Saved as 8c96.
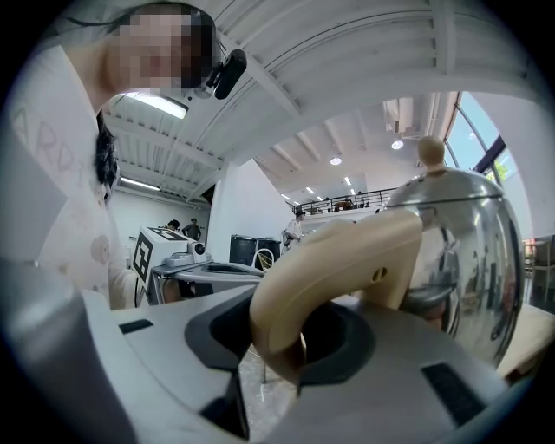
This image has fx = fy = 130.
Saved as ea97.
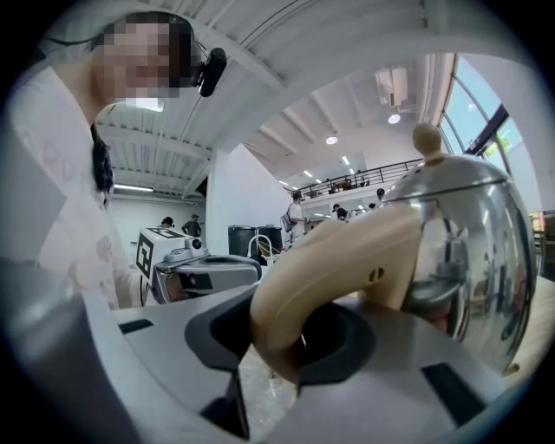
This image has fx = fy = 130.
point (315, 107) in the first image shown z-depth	1.29 m
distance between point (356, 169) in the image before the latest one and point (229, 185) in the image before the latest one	6.65 m
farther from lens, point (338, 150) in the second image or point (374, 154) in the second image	point (338, 150) in the second image
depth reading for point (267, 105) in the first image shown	1.43 m
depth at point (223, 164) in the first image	2.52 m
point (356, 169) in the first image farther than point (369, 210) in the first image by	0.90 m
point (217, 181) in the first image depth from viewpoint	3.03 m
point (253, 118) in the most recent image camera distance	1.55 m
